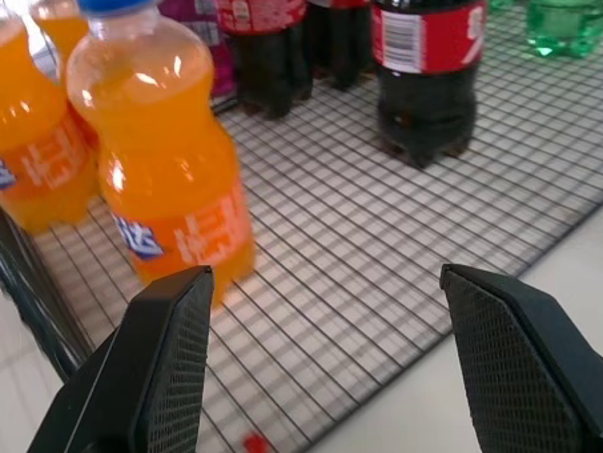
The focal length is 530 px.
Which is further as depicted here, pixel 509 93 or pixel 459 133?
pixel 509 93

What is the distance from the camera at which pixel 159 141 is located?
0.669 feet

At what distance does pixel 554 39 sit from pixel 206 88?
30.9 cm

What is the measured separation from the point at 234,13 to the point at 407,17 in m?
0.122

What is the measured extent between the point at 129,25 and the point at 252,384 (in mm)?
152

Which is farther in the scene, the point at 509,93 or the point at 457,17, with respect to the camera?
the point at 509,93

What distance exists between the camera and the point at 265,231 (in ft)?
0.985

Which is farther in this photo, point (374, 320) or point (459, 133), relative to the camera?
point (459, 133)

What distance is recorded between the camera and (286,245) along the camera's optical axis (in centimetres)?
28.9

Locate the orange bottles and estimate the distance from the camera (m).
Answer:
(152, 160), 0.208 m

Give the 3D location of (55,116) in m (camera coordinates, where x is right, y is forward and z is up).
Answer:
(-0.140, 0.289, 0.062)

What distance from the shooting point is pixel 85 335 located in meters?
0.259

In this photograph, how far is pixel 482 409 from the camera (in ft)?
0.292

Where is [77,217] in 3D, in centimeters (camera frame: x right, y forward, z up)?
(-14.3, 32.6, 0.5)

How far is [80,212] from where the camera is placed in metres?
0.325

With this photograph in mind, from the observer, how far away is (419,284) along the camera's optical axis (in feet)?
0.844

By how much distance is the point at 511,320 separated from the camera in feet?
0.250

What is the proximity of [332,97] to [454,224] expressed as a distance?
164 mm
